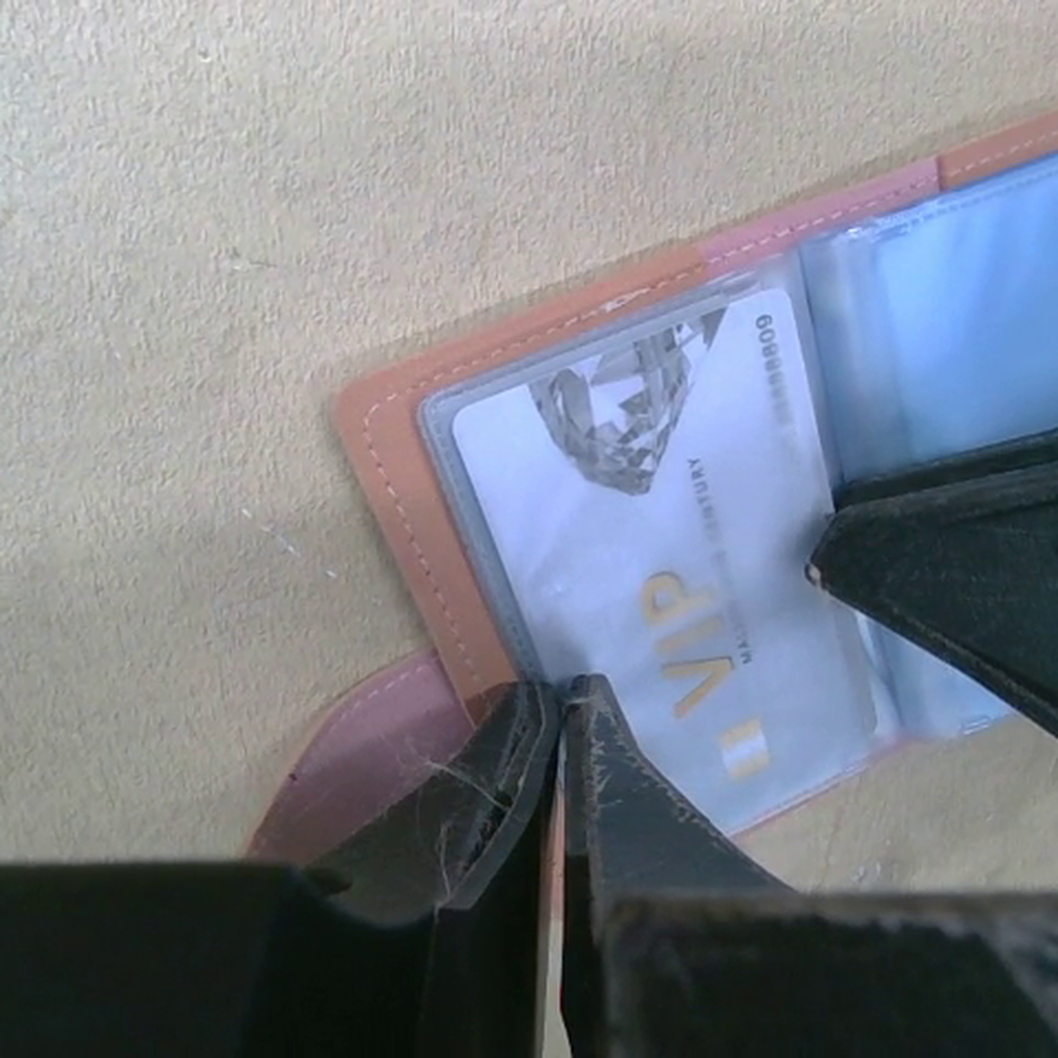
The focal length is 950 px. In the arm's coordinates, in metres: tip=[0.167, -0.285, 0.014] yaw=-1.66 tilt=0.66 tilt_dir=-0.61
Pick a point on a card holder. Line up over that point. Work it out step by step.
Card holder: pixel (988, 309)
Going straight down, the gripper lands at: (548, 677)
Error right in the picture ≈ 0.072 m
Error up in the picture ≈ 0.059 m
Picture right, in the arm's axes = (cos(yaw), sin(yaw)) = (cos(-1.66), sin(-1.66)) = (-0.089, -0.996)
Picture up, in the arm's axes = (-sin(yaw), cos(yaw)) = (0.996, -0.089)
Move = error right · picture right + error up · picture up = 0.072 · (-0.089, -0.996) + 0.059 · (0.996, -0.089) = (0.052, -0.077) m
Target = tip + move = (0.167, -0.285) + (0.052, -0.077) = (0.219, -0.362) m
Distance to move = √(0.052² + (-0.077)²) = 0.093 m
Lined up before moving (within 0.02 m)? 0.093 ≥ 0.02, so no
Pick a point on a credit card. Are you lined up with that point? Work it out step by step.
Credit card: pixel (657, 552)
Going straight down, the gripper lands at: (548, 677)
Error right in the picture ≈ 0.015 m
Error up in the picture ≈ 0.021 m
Picture right, in the arm's axes = (cos(yaw), sin(yaw)) = (cos(-1.66), sin(-1.66)) = (-0.089, -0.996)
Picture up, in the arm's axes = (-sin(yaw), cos(yaw)) = (0.996, -0.089)
Move = error right · picture right + error up · picture up = 0.015 · (-0.089, -0.996) + 0.021 · (0.996, -0.089) = (0.020, -0.017) m
Target = tip + move = (0.167, -0.285) + (0.020, -0.017) = (0.187, -0.302) m
Distance to move = √(0.020² + (-0.017)²) = 0.026 m
Lined up (within 0.02 m)? 0.026 ≥ 0.02, so no
